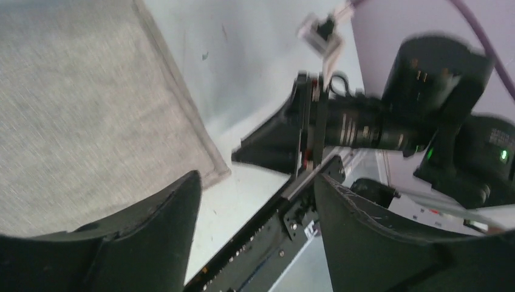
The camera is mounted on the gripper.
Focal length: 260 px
How far do the fingertips need to slide left or right to match up with the cloth at x=104, y=137? A rough figure will do.
Left by 16 centimeters.
Would moving the gripper 4.7 centimeters in its pointing direction leave it still before the cloth at x=104, y=137? Return a boolean.
True
